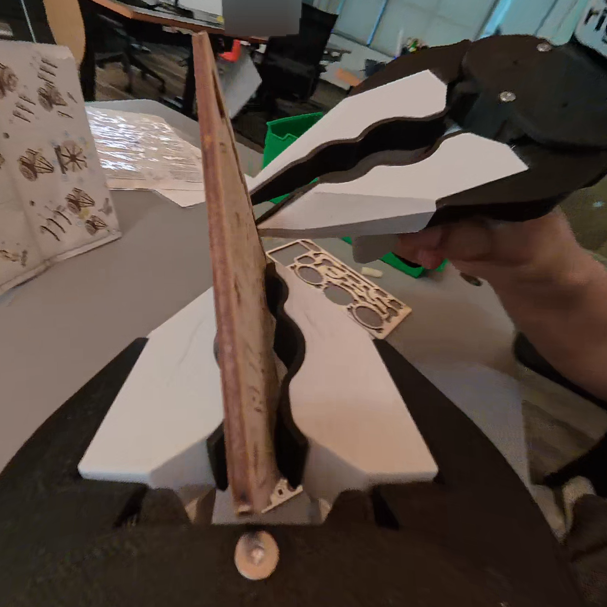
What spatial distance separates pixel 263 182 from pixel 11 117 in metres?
0.25

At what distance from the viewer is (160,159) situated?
53.0 cm

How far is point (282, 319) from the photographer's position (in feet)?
0.34

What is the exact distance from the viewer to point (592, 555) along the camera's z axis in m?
0.33

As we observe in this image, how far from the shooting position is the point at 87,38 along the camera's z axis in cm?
195.6

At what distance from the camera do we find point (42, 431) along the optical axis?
0.07m

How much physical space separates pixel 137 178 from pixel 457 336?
447 millimetres

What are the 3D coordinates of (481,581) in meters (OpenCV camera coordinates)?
(0.022, 0.036, 0.051)

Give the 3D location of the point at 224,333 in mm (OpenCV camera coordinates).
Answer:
(-13, 5, 60)

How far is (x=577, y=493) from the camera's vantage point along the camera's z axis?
0.42 m

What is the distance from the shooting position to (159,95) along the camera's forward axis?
121.29 inches

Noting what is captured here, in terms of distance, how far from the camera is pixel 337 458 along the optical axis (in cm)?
6.8

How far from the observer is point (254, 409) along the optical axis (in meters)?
0.06

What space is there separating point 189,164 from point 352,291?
0.33 m

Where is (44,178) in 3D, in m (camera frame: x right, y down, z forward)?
(-0.216, -0.104, 0.283)
